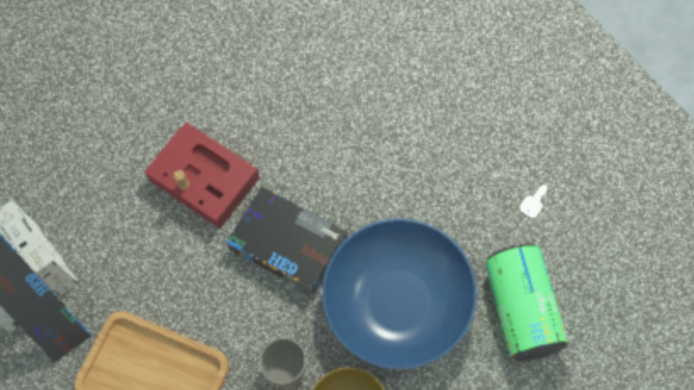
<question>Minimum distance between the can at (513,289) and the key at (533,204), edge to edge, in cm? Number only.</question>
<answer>5.1</answer>
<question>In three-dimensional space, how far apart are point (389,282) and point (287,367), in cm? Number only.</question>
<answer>15.4</answer>
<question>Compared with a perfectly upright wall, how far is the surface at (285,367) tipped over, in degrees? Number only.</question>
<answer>90</answer>
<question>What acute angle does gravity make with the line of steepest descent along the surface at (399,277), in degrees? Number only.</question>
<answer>89</answer>
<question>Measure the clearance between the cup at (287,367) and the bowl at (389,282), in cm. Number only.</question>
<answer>3.8</answer>
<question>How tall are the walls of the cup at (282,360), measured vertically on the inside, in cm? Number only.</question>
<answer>3.5</answer>
